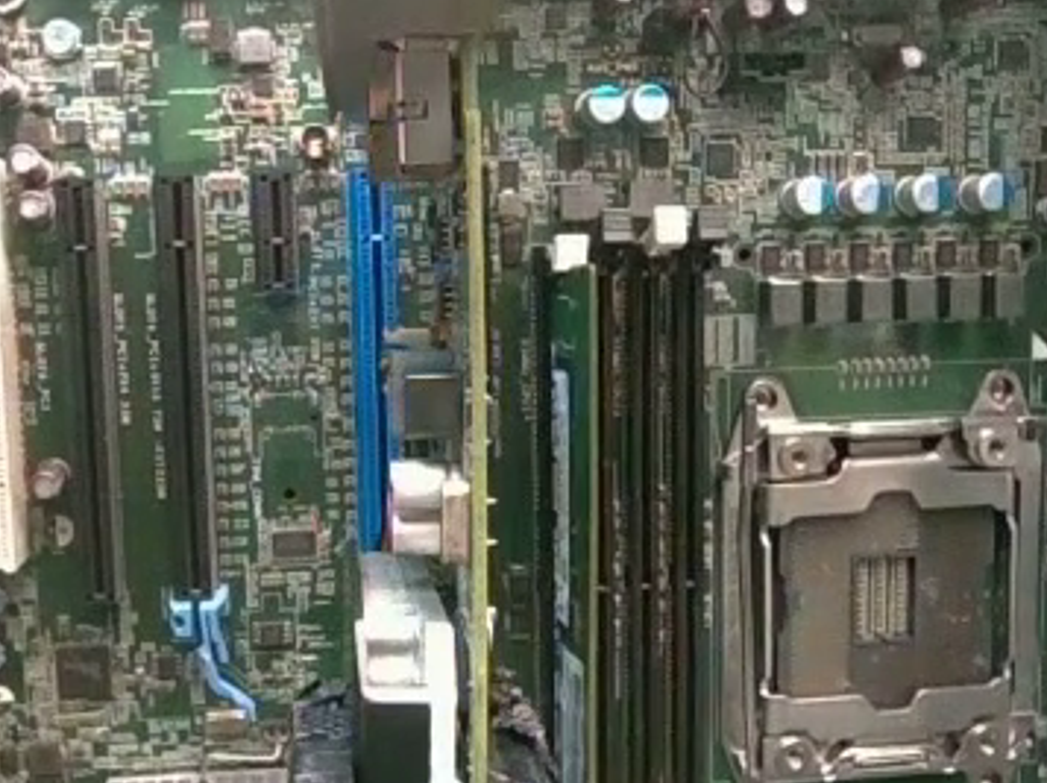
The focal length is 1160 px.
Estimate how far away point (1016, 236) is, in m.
0.259
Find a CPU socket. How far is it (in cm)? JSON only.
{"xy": [875, 546], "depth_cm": 26.2}
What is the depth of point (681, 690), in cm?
26.0
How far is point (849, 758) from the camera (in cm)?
26.4
